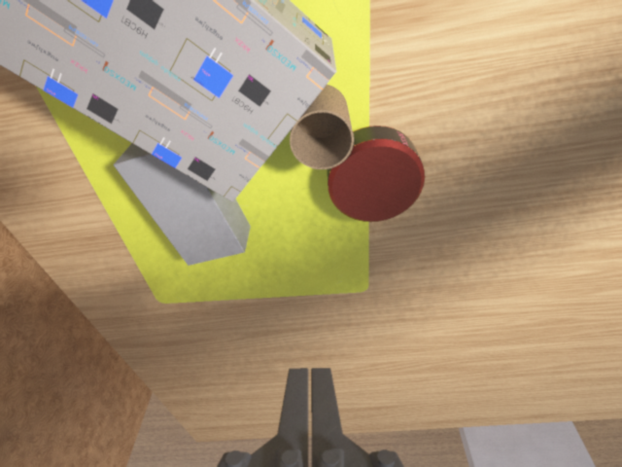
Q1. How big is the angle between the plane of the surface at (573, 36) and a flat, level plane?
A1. Approx. 0°

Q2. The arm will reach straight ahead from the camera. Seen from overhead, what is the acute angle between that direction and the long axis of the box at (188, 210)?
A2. Approx. 18°

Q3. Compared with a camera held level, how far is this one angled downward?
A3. Approx. 50°

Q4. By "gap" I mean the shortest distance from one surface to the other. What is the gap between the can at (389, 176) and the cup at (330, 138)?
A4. Approx. 0.6 centimeters

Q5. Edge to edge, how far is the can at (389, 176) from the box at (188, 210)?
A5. Approx. 9.6 centimeters

